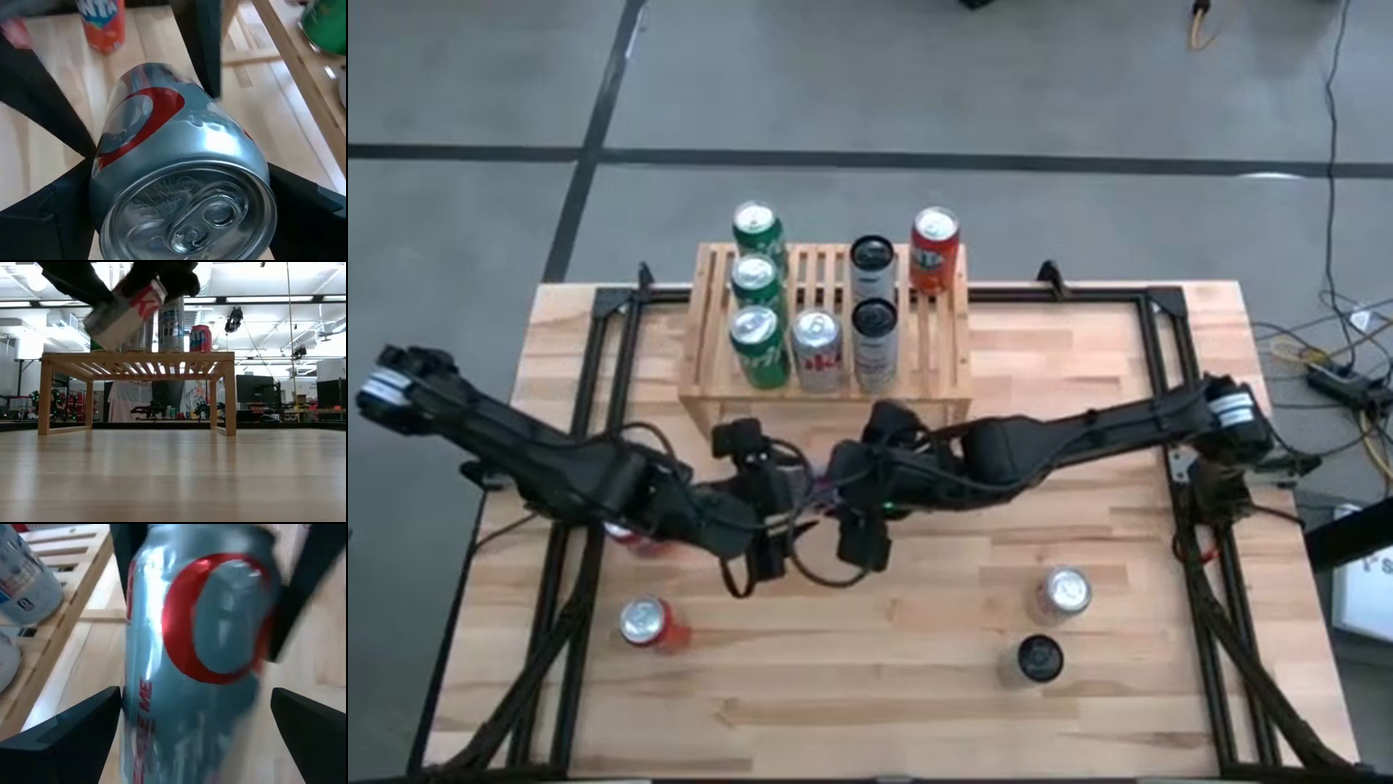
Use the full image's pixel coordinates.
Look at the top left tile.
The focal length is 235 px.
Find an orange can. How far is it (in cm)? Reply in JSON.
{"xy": [103, 21], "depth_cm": 31.7}
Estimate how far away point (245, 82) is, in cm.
39.2
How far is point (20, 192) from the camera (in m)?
0.287
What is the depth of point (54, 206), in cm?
6.2
